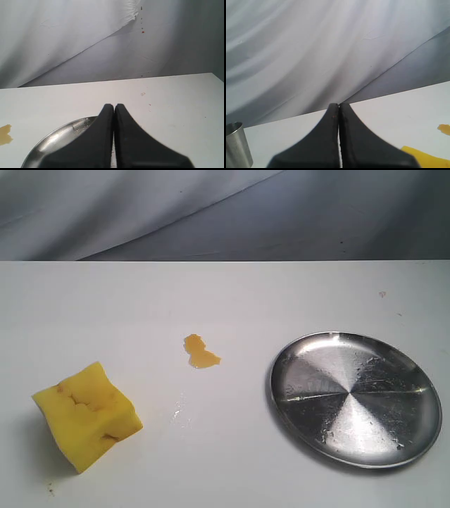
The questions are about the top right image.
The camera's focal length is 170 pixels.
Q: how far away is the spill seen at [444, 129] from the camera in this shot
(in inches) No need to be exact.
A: 13 in
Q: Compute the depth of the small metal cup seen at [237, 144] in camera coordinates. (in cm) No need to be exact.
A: 33 cm
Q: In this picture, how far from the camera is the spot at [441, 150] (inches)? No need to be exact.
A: 12 in
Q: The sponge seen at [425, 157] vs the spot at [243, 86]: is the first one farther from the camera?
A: nope
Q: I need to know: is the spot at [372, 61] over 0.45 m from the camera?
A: yep
